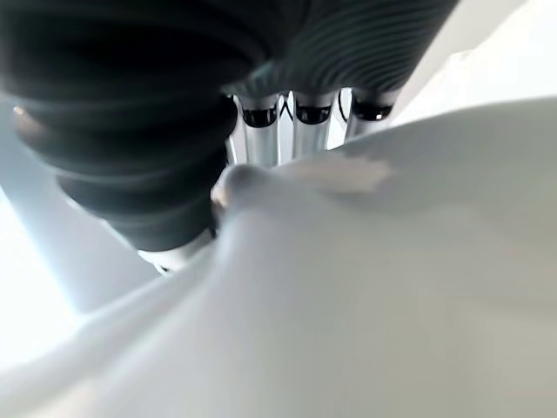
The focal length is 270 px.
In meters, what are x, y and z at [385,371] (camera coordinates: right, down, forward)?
(0.036, 0.045, 0.082)

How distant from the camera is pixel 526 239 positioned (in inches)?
4.10

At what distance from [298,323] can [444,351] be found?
1.79 inches

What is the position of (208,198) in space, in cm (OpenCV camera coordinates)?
(-1.8, -0.8, 8.5)

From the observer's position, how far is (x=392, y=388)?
0.080m

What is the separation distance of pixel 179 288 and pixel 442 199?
0.112 meters

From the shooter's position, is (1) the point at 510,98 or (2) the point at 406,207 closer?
(2) the point at 406,207

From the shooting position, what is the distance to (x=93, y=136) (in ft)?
0.185

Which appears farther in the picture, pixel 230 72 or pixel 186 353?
pixel 186 353

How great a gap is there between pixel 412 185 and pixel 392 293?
5.1cm

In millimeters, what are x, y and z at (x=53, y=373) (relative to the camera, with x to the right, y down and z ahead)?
(-82, 58, 106)

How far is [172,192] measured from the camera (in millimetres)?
72

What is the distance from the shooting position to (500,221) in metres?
0.109

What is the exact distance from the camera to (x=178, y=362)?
0.089m

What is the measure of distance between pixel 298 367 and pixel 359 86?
0.089 meters

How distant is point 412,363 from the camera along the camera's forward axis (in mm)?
84

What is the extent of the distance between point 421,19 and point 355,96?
0.136 ft

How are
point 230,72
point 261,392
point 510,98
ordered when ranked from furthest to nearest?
1. point 510,98
2. point 261,392
3. point 230,72

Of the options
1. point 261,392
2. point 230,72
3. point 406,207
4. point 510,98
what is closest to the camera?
point 230,72

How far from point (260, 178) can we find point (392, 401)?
9.2 centimetres

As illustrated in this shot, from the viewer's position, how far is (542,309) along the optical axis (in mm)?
91

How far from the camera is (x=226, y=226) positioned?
11.1cm

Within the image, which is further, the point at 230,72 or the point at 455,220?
the point at 455,220
